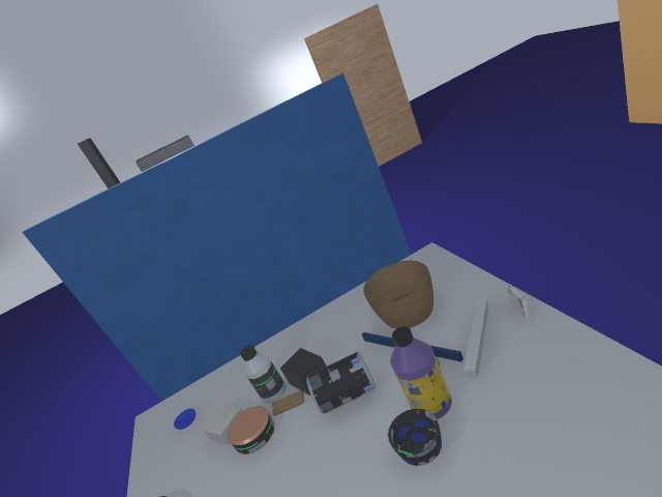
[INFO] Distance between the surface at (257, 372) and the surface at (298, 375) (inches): 3.2
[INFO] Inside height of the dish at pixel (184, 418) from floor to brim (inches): 0.3
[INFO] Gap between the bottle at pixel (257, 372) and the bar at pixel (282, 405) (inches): 0.3
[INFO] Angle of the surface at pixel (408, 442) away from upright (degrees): 90
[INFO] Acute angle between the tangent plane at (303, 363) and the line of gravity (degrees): 90
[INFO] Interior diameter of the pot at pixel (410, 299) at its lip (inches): 5.4
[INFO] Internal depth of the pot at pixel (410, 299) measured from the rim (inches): 3.1
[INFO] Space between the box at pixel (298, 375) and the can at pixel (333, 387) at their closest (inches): 0.7
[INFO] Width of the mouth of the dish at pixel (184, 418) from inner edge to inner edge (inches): 1.7
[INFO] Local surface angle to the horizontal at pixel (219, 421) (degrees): 0
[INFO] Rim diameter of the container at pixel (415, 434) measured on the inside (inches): 2.8
